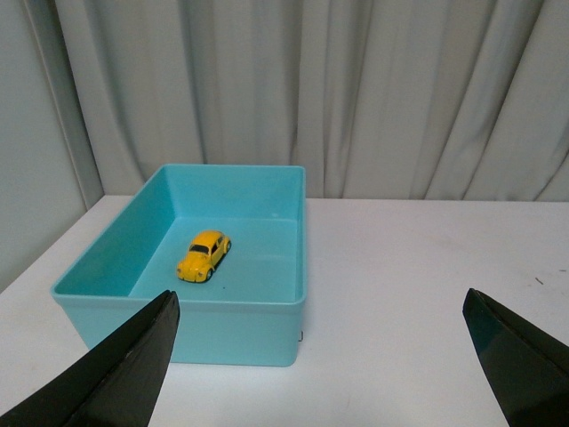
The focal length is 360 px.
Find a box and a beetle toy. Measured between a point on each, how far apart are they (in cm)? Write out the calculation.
Box: pixel (223, 334), depth ≈ 34.5 cm
Beetle toy: pixel (203, 254), depth ≈ 47.2 cm
Offset across the image ≈ 8.1 cm
Depth offset = 47.2 − 34.5 = 12.7 cm
Straight-line distance = √(offset across the image² + depth offset²) = √(8.1² + 12.7²) = 15.1 cm
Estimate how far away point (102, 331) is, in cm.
34.3
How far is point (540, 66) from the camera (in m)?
0.534
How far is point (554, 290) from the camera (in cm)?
48.4
